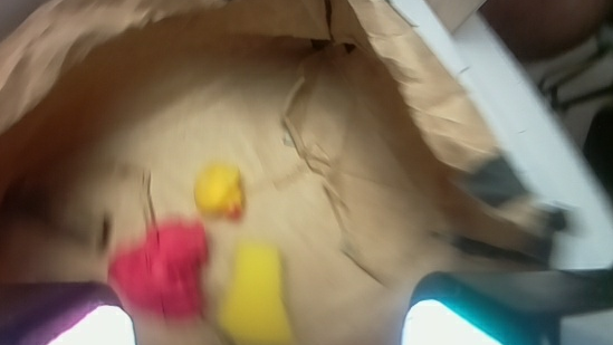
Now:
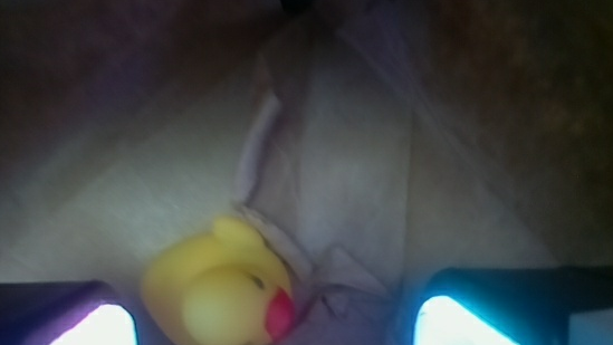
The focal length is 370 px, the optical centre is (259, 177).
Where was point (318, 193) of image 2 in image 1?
[312, 122]
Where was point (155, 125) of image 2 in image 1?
[253, 81]
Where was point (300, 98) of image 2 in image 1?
[313, 84]
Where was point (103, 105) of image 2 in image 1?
[235, 68]
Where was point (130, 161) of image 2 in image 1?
[240, 93]
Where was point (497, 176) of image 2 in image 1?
[383, 130]
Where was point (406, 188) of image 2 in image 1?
[346, 127]
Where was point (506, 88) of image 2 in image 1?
[391, 96]
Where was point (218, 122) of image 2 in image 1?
[278, 86]
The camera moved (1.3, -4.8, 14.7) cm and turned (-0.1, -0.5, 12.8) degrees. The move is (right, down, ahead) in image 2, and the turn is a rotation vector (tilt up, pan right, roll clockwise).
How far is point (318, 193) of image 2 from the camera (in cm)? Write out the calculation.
In image 1: (312, 122)
Lens distortion: small
Corrected for the turn = (312, 122) rotated by (0.1, 0.5, -12.8) degrees = (302, 111)
Disparity in y = 111 − 193 = -82 px
Pixels from centre = 111 − 177 = -66 px
Depth = (focal length × move down − pixels from centre × move ahead) ÷ disparity = (370 × (-4.8) − (-66) × 14.7) ÷ (-82) = (-1776 − (-970.2)) ÷ (-82) = -805.8 ÷ (-82) = 9.8 cm
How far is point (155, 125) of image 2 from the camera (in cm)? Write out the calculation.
In image 1: (253, 81)
Lens distortion: small
Corrected for the turn = (253, 81) rotated by (0.1, 0.5, -12.8) degrees = (235, 84)
Disparity in x = 235 − 155 = 80 px
Pixels from centre = 235 − 259 = -24 px
Depth = (focal length × move right − pixels from centre × move ahead) ÷ disparity = (370 × 1.3 − (-24) × 14.7) ÷ 80 = (481 − (-352.8)) ÷ 80 = 833.8 ÷ 80 = 10.4 cm
